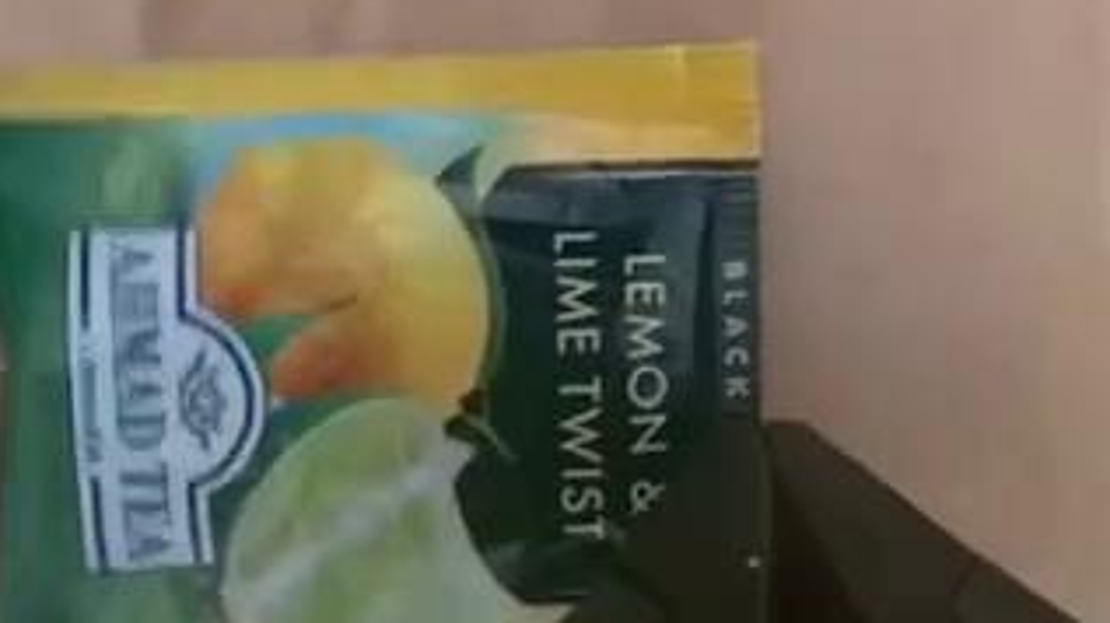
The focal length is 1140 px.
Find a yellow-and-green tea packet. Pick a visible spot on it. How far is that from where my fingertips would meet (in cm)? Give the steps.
Where the fingertips would meet: at (767, 474), depth: about 10.9 cm
Yellow-and-green tea packet: at (369, 372), depth: about 10.2 cm
Ahead = object depth - fingertip depth = 10.2 - 10.9 = -0.7 cm
Right of the fingertips: about -3.6 cm
Down from the fingertips: about -1.0 cm
Distance = sqrt(ahead^2 + right^2 + down^2) = sqrt((-0.7)^2 + (-3.6)^2 + (-1.0)^2) = 3.8 cm
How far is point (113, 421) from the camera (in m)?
0.102
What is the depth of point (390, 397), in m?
0.102
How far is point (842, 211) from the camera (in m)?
0.113
